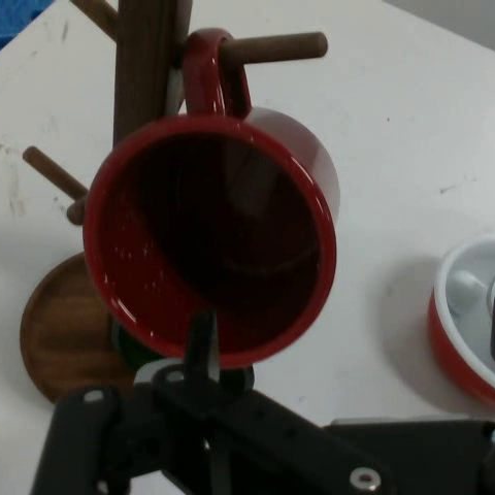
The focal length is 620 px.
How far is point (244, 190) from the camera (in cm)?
30.2
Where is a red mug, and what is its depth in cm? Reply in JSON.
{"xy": [213, 205], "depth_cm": 31.1}
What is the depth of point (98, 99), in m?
0.59
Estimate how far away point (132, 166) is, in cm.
24.1
